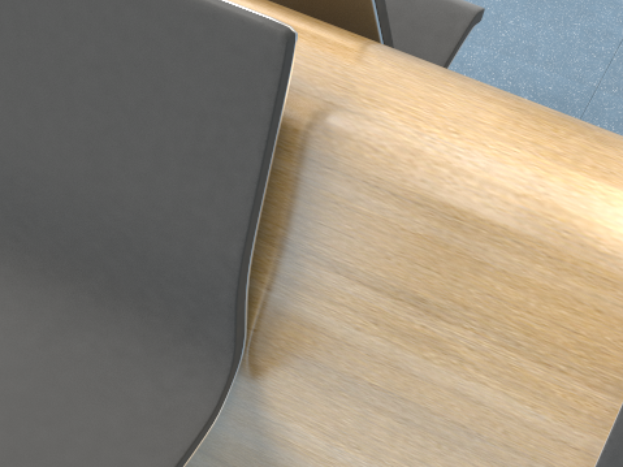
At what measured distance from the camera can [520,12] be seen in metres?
2.65

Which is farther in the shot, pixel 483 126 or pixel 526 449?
pixel 526 449

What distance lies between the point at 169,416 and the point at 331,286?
0.94 ft

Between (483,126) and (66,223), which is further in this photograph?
(66,223)

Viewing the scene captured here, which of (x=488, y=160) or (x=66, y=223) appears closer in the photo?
(x=488, y=160)

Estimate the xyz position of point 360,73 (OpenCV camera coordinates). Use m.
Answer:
(0.06, -0.19, 1.37)

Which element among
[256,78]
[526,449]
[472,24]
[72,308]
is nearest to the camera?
[256,78]

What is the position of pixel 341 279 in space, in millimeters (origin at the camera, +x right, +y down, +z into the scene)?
(38, 56, 1436)

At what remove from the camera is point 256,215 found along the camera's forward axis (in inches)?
54.4

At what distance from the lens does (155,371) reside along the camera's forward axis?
5.15 feet

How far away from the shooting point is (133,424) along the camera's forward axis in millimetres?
1525

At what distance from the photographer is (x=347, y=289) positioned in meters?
1.44

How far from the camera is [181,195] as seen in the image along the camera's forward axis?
4.59 feet

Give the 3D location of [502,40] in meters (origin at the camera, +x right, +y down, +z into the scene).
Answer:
(0.43, -0.44, 2.58)

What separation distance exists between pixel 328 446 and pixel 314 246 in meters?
0.30

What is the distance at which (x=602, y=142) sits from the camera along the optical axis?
131 cm

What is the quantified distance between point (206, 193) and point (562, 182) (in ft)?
1.37

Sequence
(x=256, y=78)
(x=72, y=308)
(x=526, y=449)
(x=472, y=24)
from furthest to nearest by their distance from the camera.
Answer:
1. (x=472, y=24)
2. (x=72, y=308)
3. (x=526, y=449)
4. (x=256, y=78)

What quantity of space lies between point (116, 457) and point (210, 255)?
0.96 ft

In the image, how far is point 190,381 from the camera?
1554 mm

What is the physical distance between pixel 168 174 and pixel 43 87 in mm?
192

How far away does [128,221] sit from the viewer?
1454 millimetres

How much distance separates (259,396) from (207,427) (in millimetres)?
87
